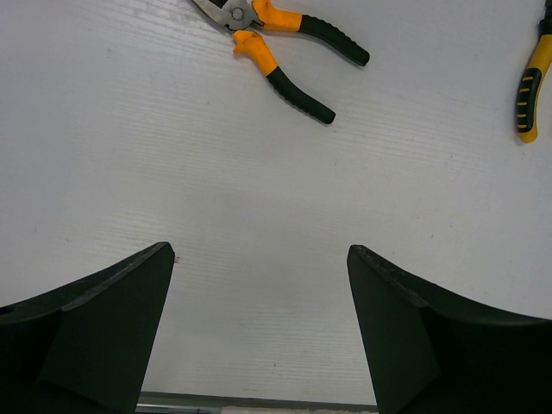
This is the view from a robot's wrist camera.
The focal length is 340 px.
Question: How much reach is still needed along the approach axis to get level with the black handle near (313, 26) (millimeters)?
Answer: 173 millimeters.

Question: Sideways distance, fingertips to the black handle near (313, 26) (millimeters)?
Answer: Right 34 millimeters.

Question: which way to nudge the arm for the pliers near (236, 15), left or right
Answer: Left.

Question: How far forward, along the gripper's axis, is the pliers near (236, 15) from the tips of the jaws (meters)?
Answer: 0.169 meters.

